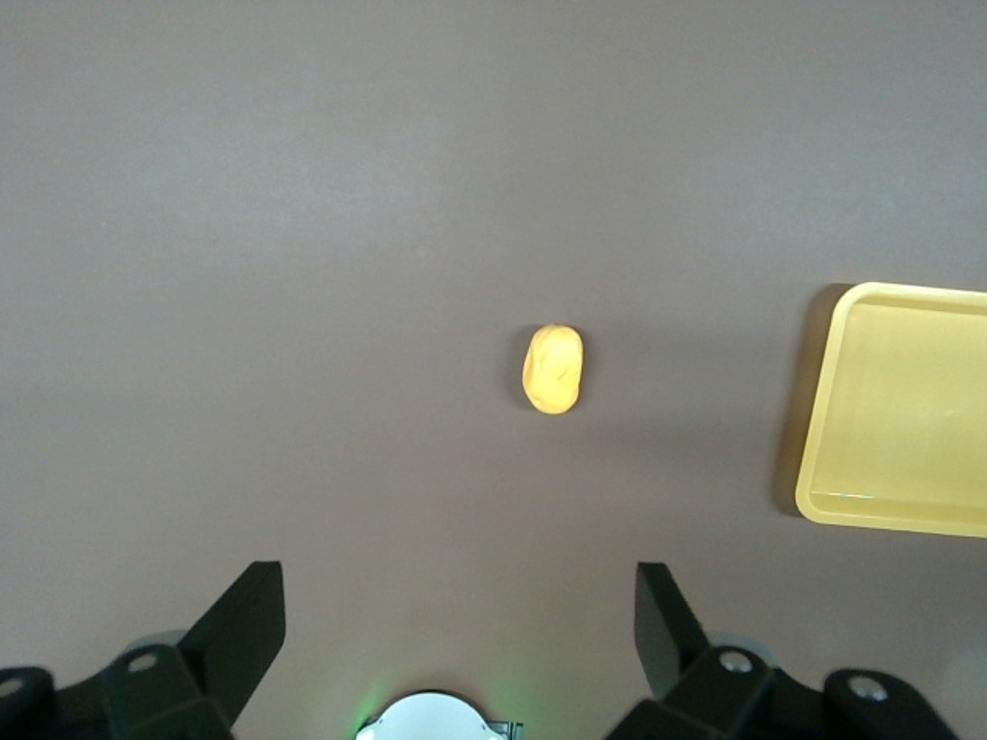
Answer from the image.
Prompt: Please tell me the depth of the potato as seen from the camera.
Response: The potato lies at roughly 56.3 cm from the camera.

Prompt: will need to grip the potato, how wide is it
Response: Edge to edge, the potato spans 5.8 cm.

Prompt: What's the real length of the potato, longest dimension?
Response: Measured along its longest side, the potato is about 8.9 cm.

